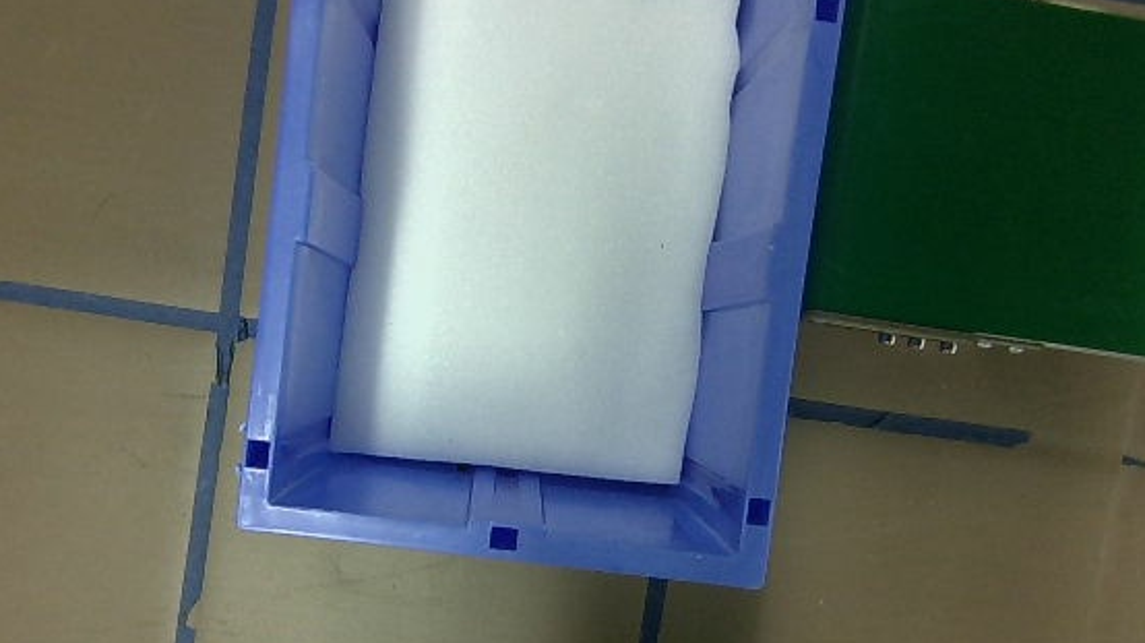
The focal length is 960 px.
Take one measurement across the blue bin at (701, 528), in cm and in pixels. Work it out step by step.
Actual size ≈ 19.5 cm
Edges: (275, 181), (806, 243)
Apparent size = √((806 - 275)² + (243 - 181)²) = 535 px
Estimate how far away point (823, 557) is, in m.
0.50
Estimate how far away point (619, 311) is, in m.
0.45
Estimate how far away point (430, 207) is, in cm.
44.7
